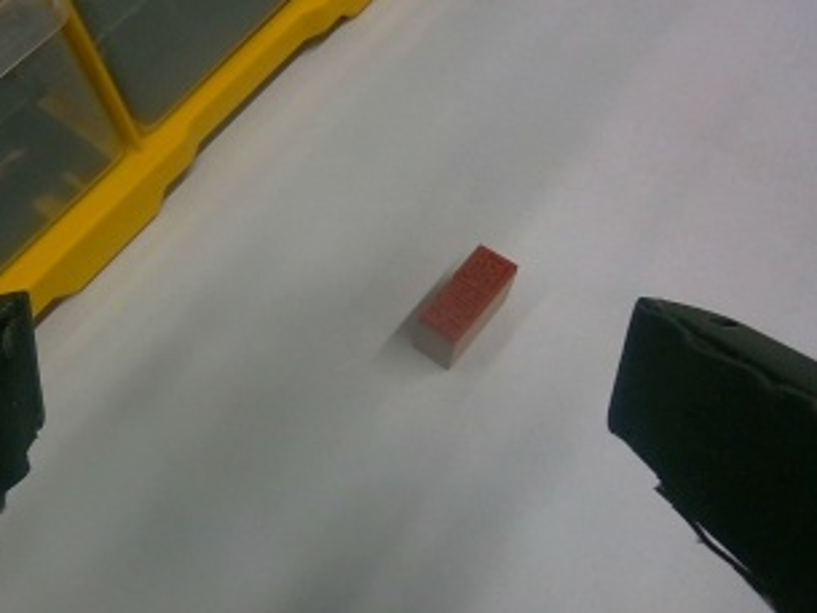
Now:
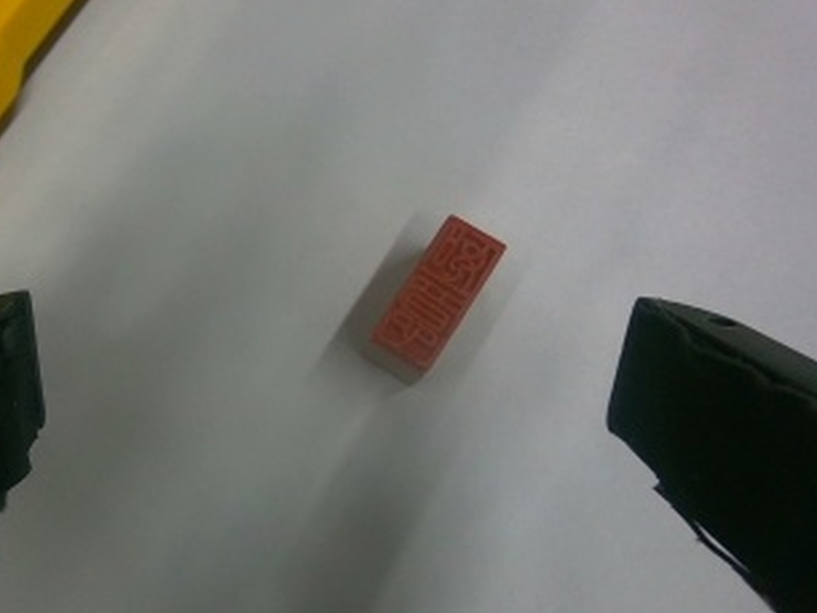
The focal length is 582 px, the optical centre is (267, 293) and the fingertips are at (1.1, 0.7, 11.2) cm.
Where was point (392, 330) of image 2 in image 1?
[433, 312]
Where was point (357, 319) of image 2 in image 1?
[410, 318]
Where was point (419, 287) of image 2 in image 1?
[454, 287]
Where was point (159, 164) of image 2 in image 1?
[279, 211]
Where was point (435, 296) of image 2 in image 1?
[465, 293]
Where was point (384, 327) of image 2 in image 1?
[427, 310]
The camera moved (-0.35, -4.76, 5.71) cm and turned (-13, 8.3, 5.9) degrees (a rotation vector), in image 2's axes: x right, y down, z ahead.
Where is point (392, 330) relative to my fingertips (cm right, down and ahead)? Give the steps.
In image 1: (433, 312)
Lens distortion: small
With the camera's turn undone = (433, 312) rotated by (13, -8.3, -5.9) degrees = (341, 167)
Parallax in y = 167 − 330 = -163 px
Pixels from centre = 167 − 293 = -126 px
Depth = (focal length × move down − pixels from centre × move ahead) ÷ parallax = (582 × (-4.76) − (-126) × 5.71) ÷ (-163) = (-2770.32 − (-719.46)) ÷ (-163) = -2050.86 ÷ (-163) = 12.6 cm
Right of the camera = (x − centre x) × depth ÷ focal length = (392 − 267) × 12.6 ÷ 582 = 2.7 cm
Down from the camera = (y − centre y) × depth ÷ focal length = (330 − 293) × 12.6 ÷ 582 = 0.8 cm
From the fingertips = (right, down, depth) − fingertips = (2.7, 0.8, 12.6) − (1.1, 0.7, 11.2) = (1.6, 0.1, 1.4) cm
If I closed now, would that point be between the fingertips? maybe
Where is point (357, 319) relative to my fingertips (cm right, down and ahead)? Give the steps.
In image 1: (410, 318)
Lens distortion: small
With the camera's turn undone = (410, 318) rotated by (13, -8.3, -5.9) degrees = (320, 175)
Parallax in y = 175 − 319 = -144 px
Pixels from centre = 175 − 293 = -118 px
Depth = (focal length × move down − pixels from centre × move ahead) ÷ parallax = (582 × (-4.76) − (-118) × 5.71) ÷ (-144) = (-2770.32 − (-673.78)) ÷ (-144) = -2096.54 ÷ (-144) = 14.6 cm
Right of the camera = (x − centre x) × depth ÷ focal length = (357 − 267) × 14.6 ÷ 582 = 2.3 cm
Down from the camera = (y − centre y) × depth ÷ focal length = (319 − 293) × 14.6 ÷ 582 = 0.7 cm
From the fingertips = (right, down, depth) − fingertips = (2.3, 0.7, 14.6) − (1.1, 0.7, 11.2) = (1.2, 0.0, 3.4) cm
If I closed now, would that point be between the fingertips? no
